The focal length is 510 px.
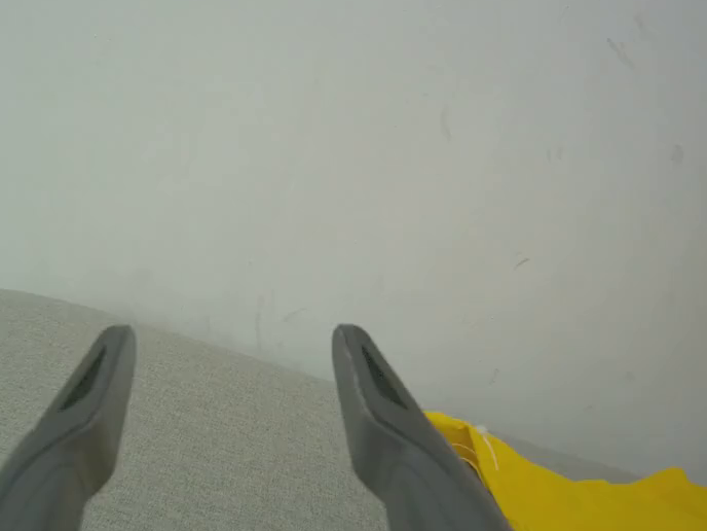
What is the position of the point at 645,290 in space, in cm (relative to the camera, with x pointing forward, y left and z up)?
(55.1, -27.9, -2.5)

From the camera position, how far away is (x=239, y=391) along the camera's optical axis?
382mm

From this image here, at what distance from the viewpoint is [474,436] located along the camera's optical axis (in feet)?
1.249

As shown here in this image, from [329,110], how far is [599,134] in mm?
242

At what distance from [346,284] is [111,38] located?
13.68 inches

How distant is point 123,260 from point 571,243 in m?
0.468

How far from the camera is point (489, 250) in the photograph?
0.540 meters

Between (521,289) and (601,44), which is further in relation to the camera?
(521,289)

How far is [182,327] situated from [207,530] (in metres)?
0.359

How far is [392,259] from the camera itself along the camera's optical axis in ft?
1.791

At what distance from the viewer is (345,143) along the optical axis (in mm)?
505

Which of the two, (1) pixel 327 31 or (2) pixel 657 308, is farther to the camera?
(2) pixel 657 308

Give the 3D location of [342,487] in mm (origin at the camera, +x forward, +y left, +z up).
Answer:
(313, 7, -135)

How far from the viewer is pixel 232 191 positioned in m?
0.522

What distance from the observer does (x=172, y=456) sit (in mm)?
288

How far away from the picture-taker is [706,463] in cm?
61.9

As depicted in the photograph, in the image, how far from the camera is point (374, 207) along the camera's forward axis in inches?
20.76

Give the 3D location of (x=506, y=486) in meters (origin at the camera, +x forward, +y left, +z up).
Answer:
(0.363, -0.100, -0.147)

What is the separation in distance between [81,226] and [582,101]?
0.517 m

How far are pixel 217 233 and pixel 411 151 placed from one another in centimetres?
21.5
